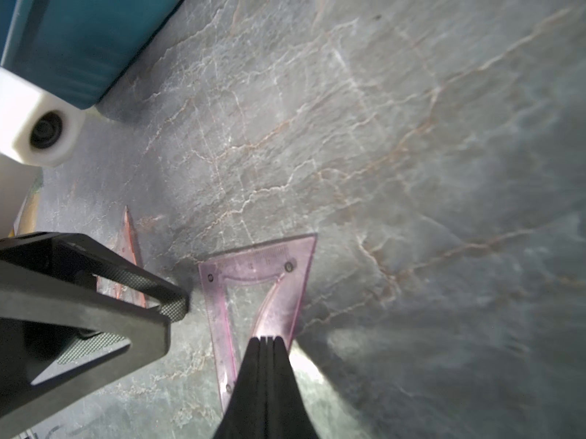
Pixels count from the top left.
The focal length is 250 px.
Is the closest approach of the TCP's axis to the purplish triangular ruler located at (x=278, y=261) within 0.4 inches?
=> No.
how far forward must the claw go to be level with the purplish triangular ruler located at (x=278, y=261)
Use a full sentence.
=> Moving straight along its axis, the tool tip reaches the level of the purplish triangular ruler located at (x=278, y=261) after 2.6 centimeters.
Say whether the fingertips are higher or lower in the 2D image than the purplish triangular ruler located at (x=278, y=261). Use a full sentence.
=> In the 2D image, the fingertips appear lower than the purplish triangular ruler located at (x=278, y=261).
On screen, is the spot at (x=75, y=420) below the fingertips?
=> Yes.
